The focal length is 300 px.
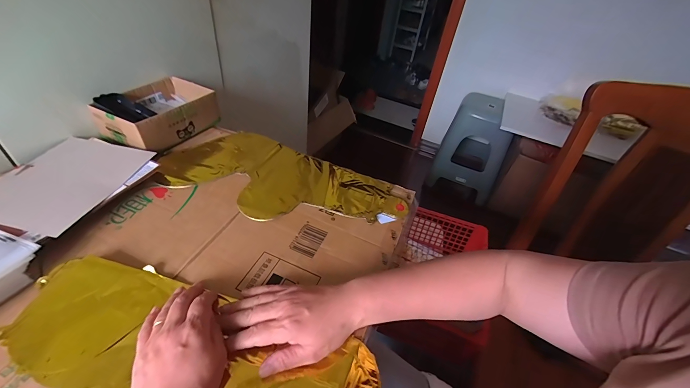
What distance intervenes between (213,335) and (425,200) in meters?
1.814

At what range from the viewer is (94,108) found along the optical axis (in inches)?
20.79

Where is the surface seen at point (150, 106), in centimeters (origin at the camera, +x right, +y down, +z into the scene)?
(-41.4, -18.6, 63.1)

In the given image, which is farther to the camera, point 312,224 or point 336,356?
point 312,224

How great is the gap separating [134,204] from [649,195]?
3.639 ft

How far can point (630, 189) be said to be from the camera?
0.735 metres

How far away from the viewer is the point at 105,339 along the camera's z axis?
1.025 ft

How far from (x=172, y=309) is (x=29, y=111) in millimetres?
555

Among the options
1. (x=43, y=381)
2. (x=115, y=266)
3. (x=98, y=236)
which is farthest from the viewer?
(x=98, y=236)

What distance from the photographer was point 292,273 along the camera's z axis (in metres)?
0.404

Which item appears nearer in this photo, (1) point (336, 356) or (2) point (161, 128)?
(1) point (336, 356)

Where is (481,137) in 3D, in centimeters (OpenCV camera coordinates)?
(92.2, -38.6, 200.5)

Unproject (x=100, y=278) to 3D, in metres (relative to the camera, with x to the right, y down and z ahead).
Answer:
(-0.292, 0.101, 0.354)

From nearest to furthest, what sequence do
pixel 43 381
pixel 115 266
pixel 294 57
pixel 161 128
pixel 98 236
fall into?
pixel 43 381 → pixel 115 266 → pixel 98 236 → pixel 161 128 → pixel 294 57

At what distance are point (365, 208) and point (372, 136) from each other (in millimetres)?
1796

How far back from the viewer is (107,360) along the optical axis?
299 millimetres

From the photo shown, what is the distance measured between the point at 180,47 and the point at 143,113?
0.244 m

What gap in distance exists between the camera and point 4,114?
53.0 centimetres

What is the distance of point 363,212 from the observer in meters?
0.511

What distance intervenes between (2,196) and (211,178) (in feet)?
0.880

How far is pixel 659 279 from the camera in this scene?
22.6 cm

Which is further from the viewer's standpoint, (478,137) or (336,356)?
(478,137)

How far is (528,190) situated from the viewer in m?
1.852
